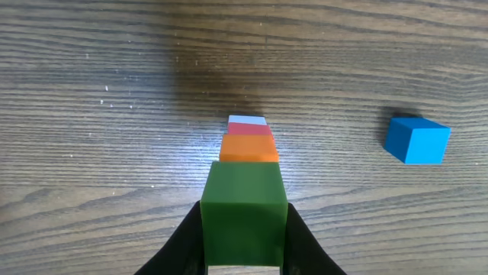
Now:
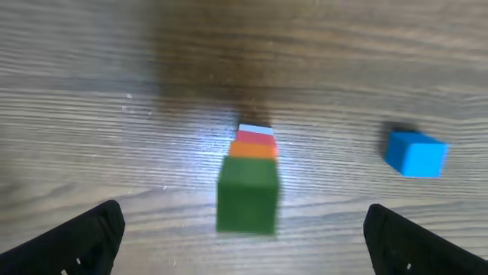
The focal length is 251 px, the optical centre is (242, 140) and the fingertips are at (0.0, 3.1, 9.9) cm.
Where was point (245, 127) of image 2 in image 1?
[236, 119]
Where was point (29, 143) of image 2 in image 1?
out of view
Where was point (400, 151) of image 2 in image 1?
[400, 138]
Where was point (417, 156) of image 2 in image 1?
[419, 142]
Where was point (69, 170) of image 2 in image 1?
[44, 173]
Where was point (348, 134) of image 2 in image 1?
[345, 122]
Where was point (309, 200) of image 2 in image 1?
[307, 193]
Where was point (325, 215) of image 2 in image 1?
[323, 208]
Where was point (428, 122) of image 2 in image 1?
[428, 106]
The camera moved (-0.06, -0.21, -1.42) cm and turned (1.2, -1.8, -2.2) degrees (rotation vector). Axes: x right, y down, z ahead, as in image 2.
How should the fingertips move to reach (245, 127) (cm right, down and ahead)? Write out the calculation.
Match in image 1: (236, 119)
Lens distortion: small
Without the rotation = (236, 119) rotated by (-1.2, 1.8, 2.2) degrees = (245, 124)
Parallax in y = 124 - 127 = -3 px, too small to triangulate
Depth ~ 19.0 cm
Right of the camera = (x - centre x) * depth / focal length = (245 - 242) * 19.0 / 251 = 0.2 cm
Down from the camera = (y - centre y) * depth / focal length = (127 - 140) * 19.0 / 251 = -1.0 cm
Offset = (right, down, depth) - fingertips = (0.2, -1.0, 19.0) - (0.0, 3.1, 9.9) = (0.2, -4.1, 9.1) cm
Between the fingers? no
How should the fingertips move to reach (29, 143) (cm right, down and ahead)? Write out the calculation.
Match in image 1: out of view, so can't triangulate
Depth ~ 20.6 cm
Right of the camera ~ -17.8 cm
Down from the camera ~ 0.3 cm
Offset = (right, down, depth) - fingertips = (-17.8, 0.3, 20.6) - (0.0, 3.1, 9.9) = (-17.8, -2.8, 10.7) cm
Between the fingers? no
